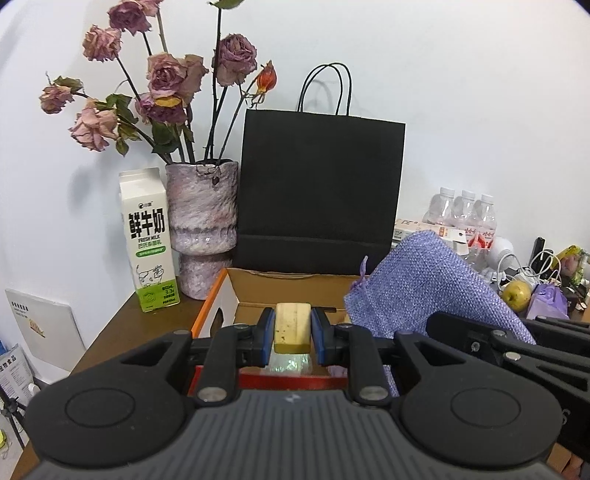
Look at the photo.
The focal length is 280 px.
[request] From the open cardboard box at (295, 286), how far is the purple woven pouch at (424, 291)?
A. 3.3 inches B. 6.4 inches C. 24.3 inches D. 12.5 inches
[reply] D
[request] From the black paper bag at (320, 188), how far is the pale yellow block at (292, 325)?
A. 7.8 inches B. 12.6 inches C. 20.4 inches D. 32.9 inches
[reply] B
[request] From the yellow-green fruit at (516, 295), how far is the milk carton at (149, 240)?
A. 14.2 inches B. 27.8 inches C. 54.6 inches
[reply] B
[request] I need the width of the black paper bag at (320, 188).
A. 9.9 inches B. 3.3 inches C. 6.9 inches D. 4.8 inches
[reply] A
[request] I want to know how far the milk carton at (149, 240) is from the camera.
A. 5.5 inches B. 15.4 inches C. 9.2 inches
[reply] B
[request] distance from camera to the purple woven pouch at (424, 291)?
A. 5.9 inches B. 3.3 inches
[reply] A
